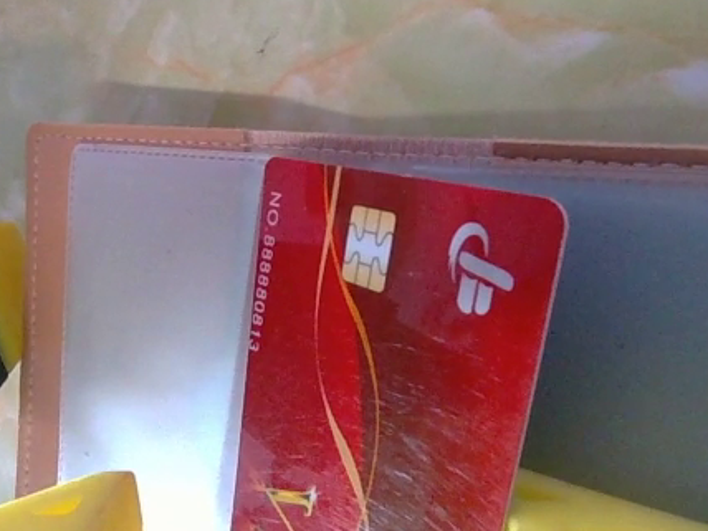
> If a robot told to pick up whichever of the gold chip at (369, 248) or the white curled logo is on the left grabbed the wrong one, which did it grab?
the white curled logo
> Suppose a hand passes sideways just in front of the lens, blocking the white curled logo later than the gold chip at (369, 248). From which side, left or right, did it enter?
left
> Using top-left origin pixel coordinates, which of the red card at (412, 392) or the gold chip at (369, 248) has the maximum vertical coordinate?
the red card
